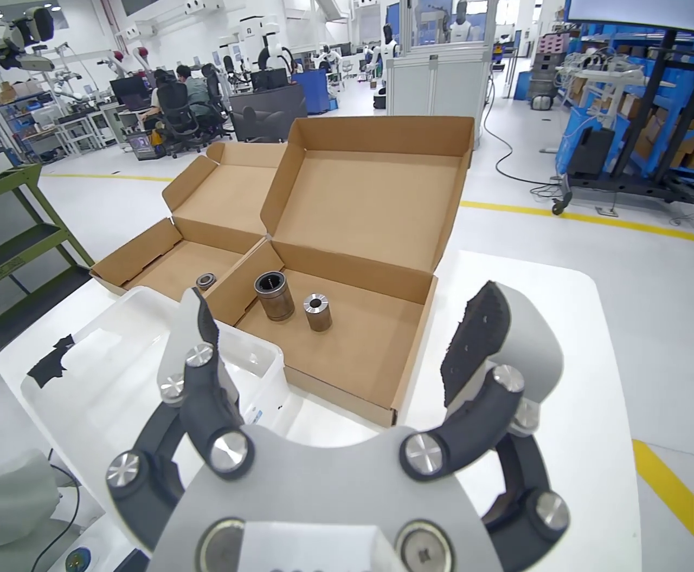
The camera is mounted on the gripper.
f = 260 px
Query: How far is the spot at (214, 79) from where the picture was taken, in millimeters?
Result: Approx. 3963 mm.
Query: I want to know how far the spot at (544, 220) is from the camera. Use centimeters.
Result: Approx. 169.3 cm.
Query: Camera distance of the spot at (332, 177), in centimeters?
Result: Approx. 49.5 cm.
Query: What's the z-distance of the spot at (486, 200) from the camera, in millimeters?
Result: Approx. 1993 mm.
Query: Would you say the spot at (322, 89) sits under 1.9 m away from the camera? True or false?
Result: False.
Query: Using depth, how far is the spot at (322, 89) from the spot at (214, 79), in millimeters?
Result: Approx. 1902 mm.
